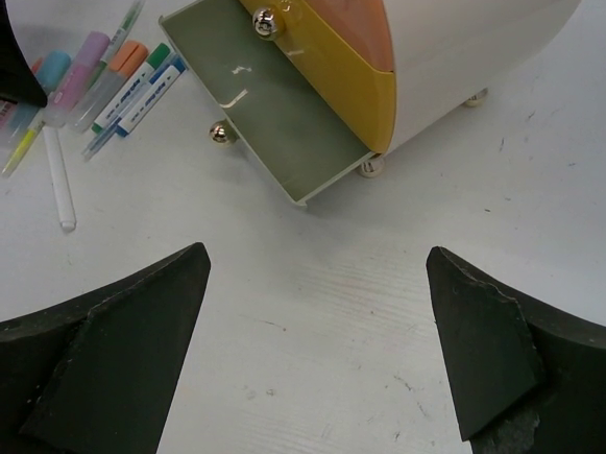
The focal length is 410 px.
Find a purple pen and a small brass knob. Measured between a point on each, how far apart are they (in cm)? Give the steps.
Purple pen: pixel (70, 89), depth ≈ 43.0 cm
Small brass knob: pixel (267, 20), depth ≈ 27.2 cm
Gap across the image ≈ 23.6 cm
Depth gap = 43.0 - 27.2 = 15.8 cm
Distance = √(gap across the image² + depth gap²) = √(23.6² + 15.8²) = 28.4 cm
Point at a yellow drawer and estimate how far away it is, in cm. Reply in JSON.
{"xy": [358, 91], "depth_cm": 24.2}
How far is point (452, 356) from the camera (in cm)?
12.1
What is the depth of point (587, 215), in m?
0.350
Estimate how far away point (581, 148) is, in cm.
37.5
